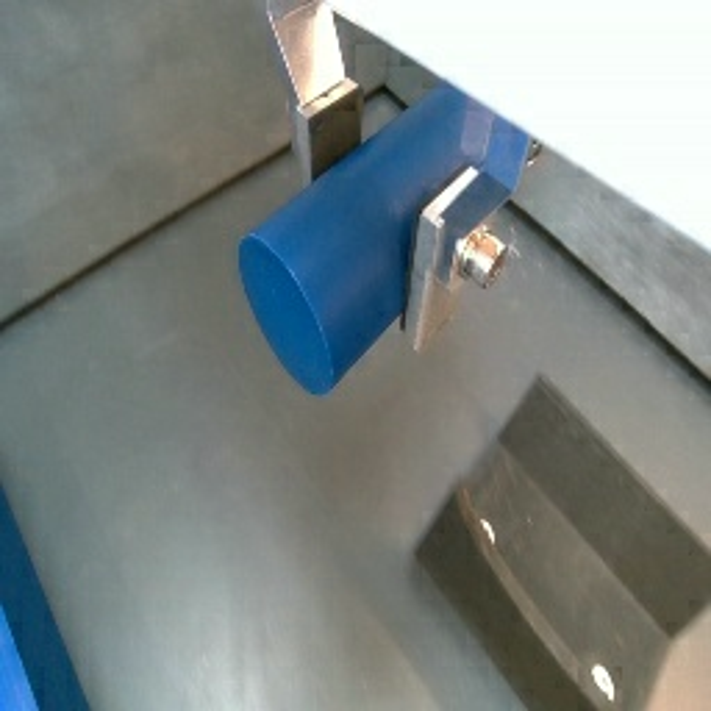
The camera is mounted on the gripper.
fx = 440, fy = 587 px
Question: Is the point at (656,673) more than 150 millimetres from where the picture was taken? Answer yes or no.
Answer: yes

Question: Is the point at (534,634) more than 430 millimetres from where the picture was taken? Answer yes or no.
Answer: no

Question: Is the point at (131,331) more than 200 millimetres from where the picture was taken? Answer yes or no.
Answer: yes

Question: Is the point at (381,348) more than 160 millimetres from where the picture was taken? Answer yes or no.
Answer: yes

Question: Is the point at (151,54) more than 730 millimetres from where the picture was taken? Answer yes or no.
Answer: no

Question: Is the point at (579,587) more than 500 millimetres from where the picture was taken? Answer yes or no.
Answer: no

